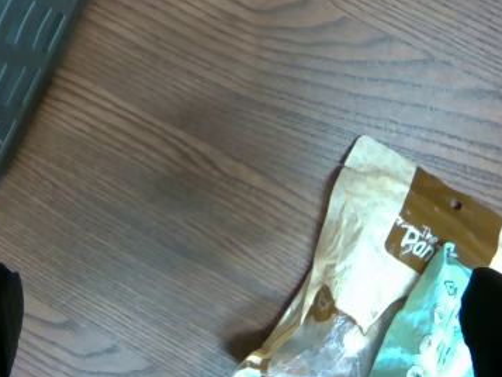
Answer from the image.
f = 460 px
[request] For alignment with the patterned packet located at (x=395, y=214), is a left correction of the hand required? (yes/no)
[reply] no
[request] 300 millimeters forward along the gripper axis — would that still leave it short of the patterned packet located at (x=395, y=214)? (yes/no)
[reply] no
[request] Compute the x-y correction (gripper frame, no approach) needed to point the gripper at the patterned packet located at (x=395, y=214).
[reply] 106 millimeters to the right, 108 millimeters down
